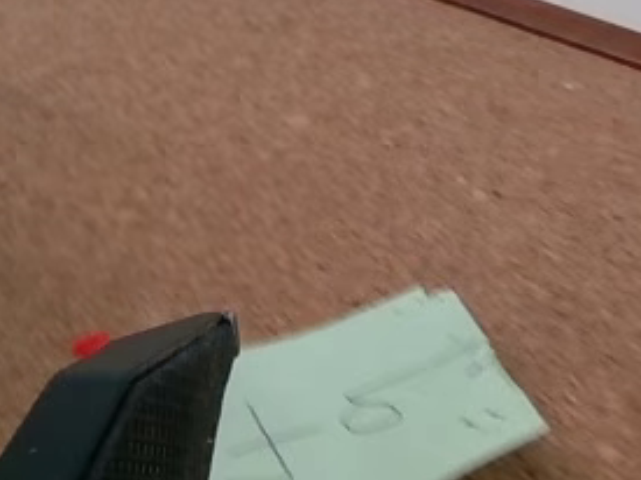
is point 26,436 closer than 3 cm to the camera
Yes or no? no
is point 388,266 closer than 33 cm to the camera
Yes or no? yes
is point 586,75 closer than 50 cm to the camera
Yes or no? yes
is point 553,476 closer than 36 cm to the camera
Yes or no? yes
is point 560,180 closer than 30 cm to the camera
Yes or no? yes
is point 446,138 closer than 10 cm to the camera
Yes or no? no
